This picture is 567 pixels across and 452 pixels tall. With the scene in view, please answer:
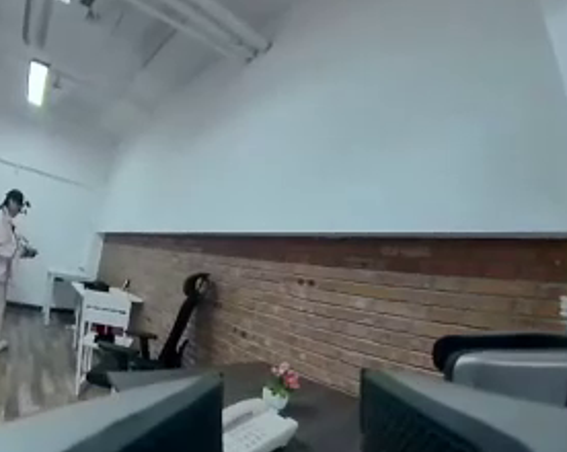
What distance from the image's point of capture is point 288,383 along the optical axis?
3.111 feet

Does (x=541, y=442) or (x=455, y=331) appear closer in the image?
(x=541, y=442)

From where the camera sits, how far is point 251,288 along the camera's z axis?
178.1 centimetres

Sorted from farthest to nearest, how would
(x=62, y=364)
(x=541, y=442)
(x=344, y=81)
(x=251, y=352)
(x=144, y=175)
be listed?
(x=144, y=175), (x=62, y=364), (x=251, y=352), (x=344, y=81), (x=541, y=442)

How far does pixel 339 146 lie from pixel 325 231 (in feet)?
1.270

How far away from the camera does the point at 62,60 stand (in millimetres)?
2500

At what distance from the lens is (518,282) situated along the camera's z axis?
2.793ft

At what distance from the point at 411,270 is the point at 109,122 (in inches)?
184.07

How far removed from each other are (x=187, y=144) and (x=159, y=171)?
0.578m

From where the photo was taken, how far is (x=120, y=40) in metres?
2.498

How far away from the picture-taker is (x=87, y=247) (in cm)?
433.6

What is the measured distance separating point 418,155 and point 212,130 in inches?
66.31

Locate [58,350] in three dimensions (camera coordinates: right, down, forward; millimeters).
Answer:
(-2424, 1349, 2797)

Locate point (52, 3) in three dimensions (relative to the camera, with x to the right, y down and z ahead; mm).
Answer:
(-1729, -1656, 1684)

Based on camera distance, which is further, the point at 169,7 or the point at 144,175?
the point at 144,175

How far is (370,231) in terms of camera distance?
1.154 m

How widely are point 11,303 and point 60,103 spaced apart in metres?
2.982

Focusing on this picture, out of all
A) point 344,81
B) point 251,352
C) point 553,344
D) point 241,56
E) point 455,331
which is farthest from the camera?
point 241,56

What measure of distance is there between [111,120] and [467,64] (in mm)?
4579

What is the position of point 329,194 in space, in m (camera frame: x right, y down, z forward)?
(0.203, -0.140, 1.339)

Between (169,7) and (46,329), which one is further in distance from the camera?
(46,329)

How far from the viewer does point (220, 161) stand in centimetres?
209.4

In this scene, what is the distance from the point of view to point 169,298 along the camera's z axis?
2488mm
